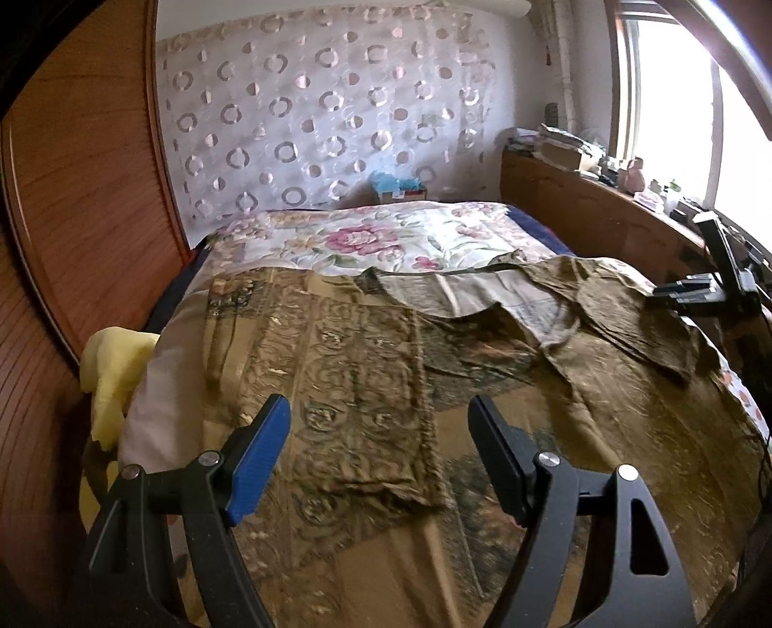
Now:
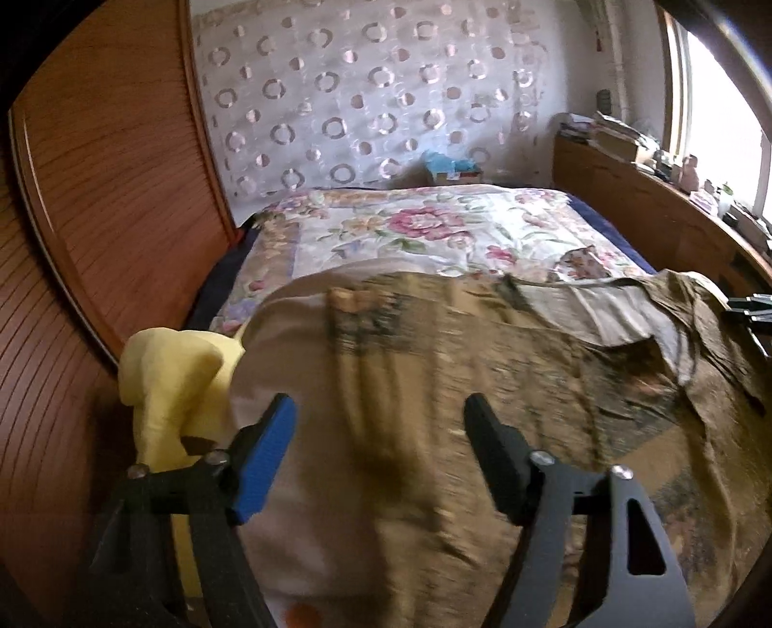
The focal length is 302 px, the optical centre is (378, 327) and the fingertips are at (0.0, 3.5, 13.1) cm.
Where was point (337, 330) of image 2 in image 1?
[210, 305]
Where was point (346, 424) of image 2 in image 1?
[201, 361]
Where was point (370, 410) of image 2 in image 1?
[214, 350]
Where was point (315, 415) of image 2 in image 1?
[188, 359]
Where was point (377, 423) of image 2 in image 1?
[215, 357]
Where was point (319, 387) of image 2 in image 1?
[194, 342]
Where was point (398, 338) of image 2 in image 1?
[246, 308]
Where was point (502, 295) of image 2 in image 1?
[359, 283]
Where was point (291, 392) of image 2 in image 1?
[179, 348]
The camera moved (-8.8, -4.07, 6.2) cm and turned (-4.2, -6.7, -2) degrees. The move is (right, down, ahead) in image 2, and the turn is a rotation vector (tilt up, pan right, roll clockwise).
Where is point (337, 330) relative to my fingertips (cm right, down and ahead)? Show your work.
Match in image 1: (210, 305)
Lens distortion: too large to triangulate
Estimated depth ≈ 17.2 cm
Right of the camera = (x - centre x) * depth / focal length = (337 - 378) * 17.2 / 302 = -2.3 cm
Down from the camera = (y - centre y) * depth / focal length = (330 - 327) * 17.2 / 302 = 0.2 cm
From the fingertips = (right, down, depth) - fingertips = (-2.3, 0.2, 17.2) - (0.0, 3.5, 13.1) = (-2.3, -3.3, 4.1) cm
Between the fingers? no
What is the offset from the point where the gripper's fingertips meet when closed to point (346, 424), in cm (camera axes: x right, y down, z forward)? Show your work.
Match in image 1: (201, 361)
Lens distortion: too large to triangulate
Estimated depth ≈ 14.4 cm
Right of the camera ≈ -1.6 cm
Down from the camera ≈ 4.8 cm
From the fingertips = (right, down, depth) - fingertips = (-1.6, 4.8, 14.4) - (0.0, 3.5, 13.1) = (-1.6, 1.3, 1.3) cm
Between the fingers? maybe
